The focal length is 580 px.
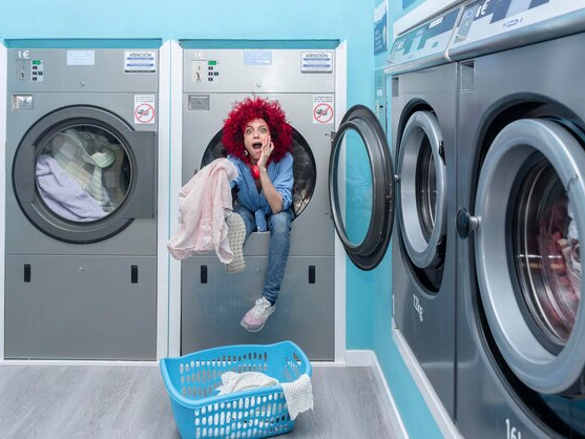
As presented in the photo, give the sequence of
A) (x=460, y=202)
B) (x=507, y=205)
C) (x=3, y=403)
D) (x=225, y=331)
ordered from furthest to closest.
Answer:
(x=225, y=331), (x=3, y=403), (x=460, y=202), (x=507, y=205)

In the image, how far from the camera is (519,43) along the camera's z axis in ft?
3.37

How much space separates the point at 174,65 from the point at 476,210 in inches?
81.7

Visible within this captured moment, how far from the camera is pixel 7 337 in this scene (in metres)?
2.95

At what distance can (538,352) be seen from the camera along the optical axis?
3.29 ft

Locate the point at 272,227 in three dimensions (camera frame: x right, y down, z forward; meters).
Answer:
(-0.10, 0.04, 2.83)

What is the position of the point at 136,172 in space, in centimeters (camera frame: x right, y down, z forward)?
(-77, -23, 287)

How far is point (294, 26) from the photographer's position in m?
2.91

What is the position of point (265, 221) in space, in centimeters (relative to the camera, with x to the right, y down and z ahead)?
(-14, 1, 290)

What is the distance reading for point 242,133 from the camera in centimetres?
280

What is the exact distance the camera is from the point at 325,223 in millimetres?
2932

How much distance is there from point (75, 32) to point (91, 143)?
555mm

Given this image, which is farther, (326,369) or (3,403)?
(326,369)

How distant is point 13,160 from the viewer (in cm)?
288

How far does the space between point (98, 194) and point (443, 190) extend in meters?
2.02

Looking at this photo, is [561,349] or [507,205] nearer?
[561,349]

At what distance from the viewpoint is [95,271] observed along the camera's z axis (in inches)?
115

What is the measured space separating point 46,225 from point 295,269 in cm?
126

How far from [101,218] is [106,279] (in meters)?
0.31

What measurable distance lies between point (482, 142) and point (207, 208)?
158 centimetres

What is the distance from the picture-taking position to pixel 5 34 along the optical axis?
289 centimetres

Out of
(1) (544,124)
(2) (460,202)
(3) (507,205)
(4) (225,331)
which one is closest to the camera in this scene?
(1) (544,124)

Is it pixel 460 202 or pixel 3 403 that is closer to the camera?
pixel 460 202
